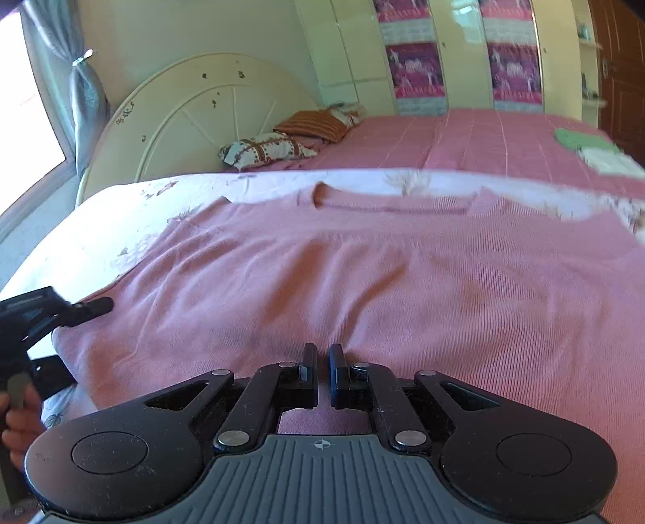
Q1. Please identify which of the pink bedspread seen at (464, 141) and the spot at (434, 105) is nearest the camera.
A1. The pink bedspread seen at (464, 141)

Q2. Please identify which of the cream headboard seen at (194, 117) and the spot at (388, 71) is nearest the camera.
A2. The cream headboard seen at (194, 117)

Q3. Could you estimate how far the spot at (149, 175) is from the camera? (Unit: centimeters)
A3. Approximately 99.8 cm

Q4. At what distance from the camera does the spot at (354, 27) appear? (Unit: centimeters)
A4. Approximately 157.8 cm

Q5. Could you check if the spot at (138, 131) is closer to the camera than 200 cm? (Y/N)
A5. Y

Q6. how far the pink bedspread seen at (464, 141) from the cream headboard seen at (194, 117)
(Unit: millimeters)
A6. Approximately 1135 mm

